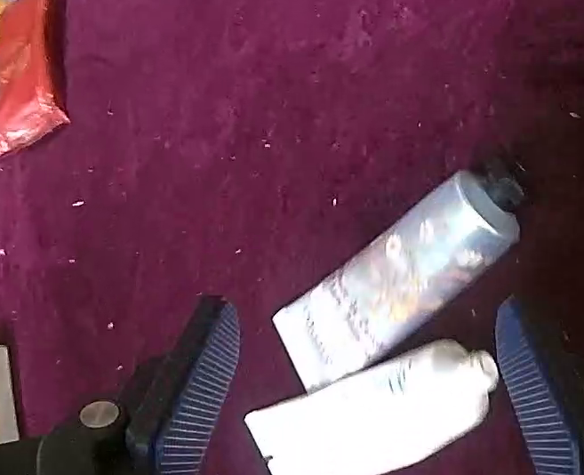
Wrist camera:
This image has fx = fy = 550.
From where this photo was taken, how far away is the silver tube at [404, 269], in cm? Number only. 14.8
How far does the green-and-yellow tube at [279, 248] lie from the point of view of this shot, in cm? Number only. Not found
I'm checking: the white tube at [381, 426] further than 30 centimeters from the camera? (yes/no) No
